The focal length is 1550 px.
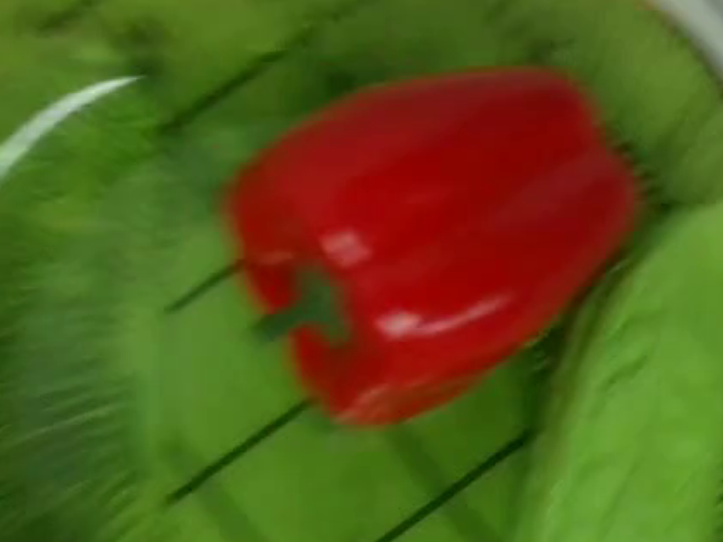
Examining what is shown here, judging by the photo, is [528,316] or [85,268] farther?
[85,268]

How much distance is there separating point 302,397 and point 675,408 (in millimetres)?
93

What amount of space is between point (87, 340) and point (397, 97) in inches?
4.06

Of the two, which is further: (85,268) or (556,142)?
(85,268)

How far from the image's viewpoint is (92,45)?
0.358m

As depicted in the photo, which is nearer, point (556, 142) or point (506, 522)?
point (556, 142)

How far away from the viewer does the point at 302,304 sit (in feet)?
1.119

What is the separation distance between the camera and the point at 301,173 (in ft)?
1.062

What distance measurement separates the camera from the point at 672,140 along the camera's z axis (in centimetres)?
38.3

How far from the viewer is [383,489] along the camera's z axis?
378mm

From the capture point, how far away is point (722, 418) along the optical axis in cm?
34.2

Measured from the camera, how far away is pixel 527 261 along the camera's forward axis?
325 mm

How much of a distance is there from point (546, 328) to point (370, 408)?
0.052 meters

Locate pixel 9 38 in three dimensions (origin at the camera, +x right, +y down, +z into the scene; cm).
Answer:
(-7.8, -5.2, 35.0)

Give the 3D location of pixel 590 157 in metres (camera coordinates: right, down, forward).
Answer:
(0.049, -0.024, 0.335)

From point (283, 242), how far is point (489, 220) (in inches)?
1.76

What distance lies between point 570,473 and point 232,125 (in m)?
0.122

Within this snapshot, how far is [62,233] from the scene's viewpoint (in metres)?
0.377

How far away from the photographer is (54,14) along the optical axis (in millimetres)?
352

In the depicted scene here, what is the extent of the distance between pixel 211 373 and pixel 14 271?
0.174ft

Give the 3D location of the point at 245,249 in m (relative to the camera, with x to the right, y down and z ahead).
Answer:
(-0.026, -0.005, 0.355)
